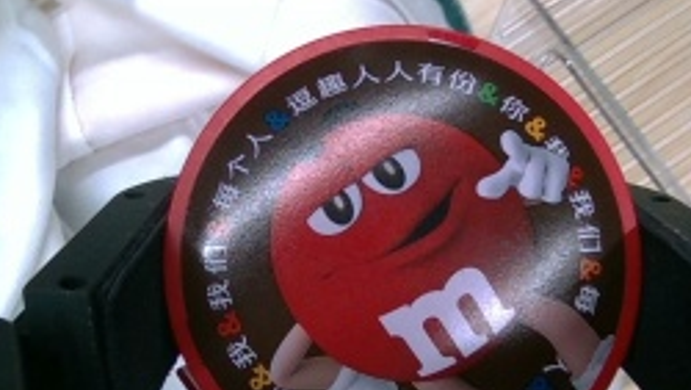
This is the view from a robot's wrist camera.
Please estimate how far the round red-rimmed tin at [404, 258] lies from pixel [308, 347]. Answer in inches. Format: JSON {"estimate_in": 0.7}
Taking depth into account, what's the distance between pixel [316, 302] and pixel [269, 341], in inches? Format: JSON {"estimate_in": 0.3}
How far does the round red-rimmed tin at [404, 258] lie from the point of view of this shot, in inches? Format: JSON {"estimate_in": 3.3}
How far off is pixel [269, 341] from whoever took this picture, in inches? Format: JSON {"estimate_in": 3.2}
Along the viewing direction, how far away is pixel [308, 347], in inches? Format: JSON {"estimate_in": 3.2}
